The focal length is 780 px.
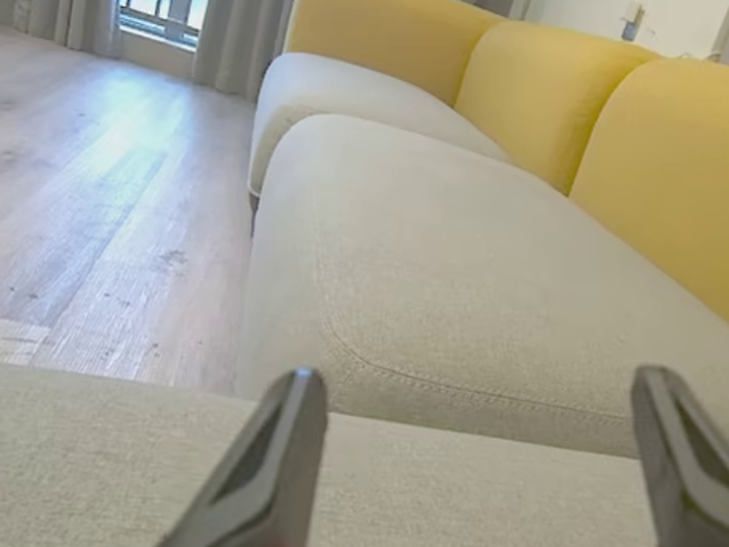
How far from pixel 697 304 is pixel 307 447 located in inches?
37.73

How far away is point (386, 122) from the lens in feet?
5.444

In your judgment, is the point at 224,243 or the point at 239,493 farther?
the point at 224,243

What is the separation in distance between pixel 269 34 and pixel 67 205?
2044 mm

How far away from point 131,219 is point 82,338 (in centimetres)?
58.1

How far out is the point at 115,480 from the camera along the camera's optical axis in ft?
1.001

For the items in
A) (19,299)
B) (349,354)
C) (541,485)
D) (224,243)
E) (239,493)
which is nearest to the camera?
(239,493)

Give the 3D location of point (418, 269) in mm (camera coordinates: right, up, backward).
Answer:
(51, 4, -736)

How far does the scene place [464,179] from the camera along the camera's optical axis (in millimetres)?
1190

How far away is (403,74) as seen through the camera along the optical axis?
2.745 m

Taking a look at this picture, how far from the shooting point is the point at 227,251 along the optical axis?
5.581ft

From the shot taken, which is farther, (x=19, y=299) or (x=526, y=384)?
(x=19, y=299)

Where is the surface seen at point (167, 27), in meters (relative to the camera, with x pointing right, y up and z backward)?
(-0.848, 1.069, -3.636)

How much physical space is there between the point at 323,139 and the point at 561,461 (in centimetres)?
95.0

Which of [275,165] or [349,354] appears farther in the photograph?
[275,165]

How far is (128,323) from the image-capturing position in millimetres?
1268

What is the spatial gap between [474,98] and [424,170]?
57.19 inches

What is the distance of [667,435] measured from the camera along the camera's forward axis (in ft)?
0.279

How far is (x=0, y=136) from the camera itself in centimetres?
200.3

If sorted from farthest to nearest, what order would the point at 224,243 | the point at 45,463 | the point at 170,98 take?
the point at 170,98 → the point at 224,243 → the point at 45,463

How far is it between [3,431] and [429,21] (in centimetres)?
257.1

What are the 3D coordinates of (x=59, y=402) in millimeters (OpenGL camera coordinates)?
(-132, -57, -359)

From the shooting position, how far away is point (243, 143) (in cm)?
273.2
